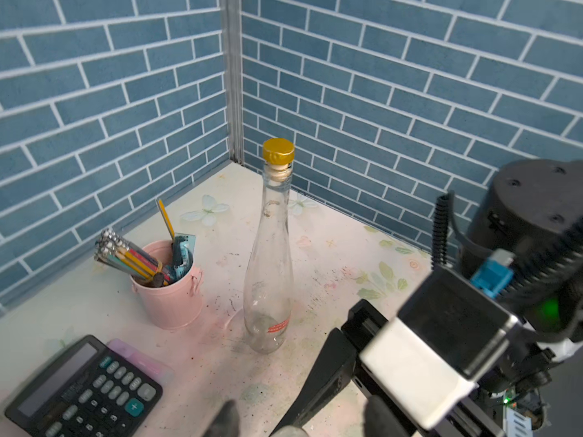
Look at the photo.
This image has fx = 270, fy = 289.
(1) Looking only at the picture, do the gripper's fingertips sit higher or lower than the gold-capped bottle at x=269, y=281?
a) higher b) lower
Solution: b)
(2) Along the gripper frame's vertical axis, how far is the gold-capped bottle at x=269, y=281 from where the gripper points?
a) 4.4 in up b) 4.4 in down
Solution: b)
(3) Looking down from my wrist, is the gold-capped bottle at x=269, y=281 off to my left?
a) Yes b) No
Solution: a)
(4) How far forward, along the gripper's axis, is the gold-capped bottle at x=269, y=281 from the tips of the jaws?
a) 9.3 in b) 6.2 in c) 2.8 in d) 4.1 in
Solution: a)
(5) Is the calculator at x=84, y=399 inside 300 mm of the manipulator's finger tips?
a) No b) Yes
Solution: a)
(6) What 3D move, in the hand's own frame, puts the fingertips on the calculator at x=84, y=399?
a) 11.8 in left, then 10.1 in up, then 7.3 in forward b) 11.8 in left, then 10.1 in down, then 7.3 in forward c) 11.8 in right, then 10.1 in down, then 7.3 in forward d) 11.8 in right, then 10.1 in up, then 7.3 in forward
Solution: b)
